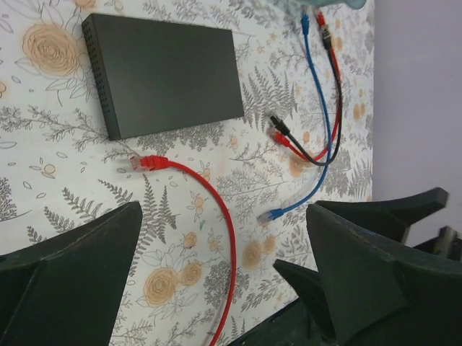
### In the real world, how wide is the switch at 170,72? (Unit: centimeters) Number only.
9.8

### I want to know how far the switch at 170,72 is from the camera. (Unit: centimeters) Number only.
26.4

